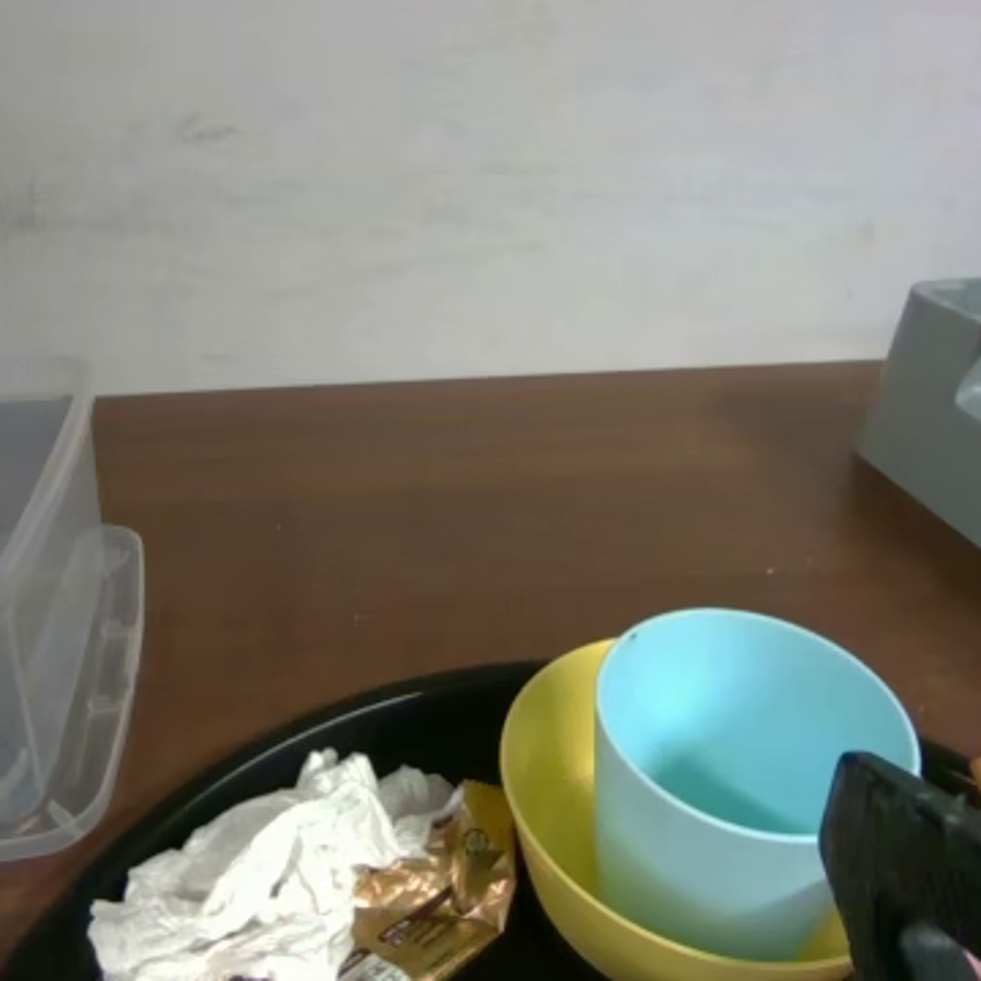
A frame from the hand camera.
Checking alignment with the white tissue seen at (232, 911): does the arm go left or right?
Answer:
Left.
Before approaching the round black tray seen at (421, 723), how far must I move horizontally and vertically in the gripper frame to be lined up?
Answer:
Move the gripper 0.7 cm right and 15.0 cm down.
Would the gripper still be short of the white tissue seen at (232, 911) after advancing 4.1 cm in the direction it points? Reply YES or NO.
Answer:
YES
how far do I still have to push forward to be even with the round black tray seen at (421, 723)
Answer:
Still 18.8 cm.
